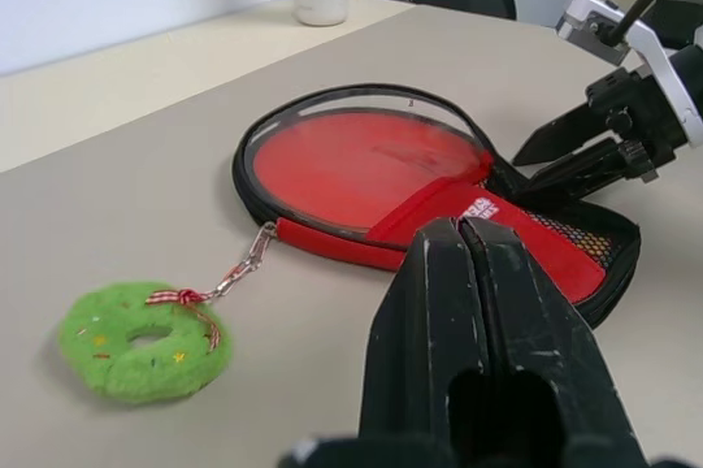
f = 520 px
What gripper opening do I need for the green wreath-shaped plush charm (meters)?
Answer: 0.074
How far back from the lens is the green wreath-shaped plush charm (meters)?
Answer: 0.226
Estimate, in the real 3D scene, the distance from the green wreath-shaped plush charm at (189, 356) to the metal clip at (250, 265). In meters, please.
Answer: 0.069
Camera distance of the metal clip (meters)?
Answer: 0.286
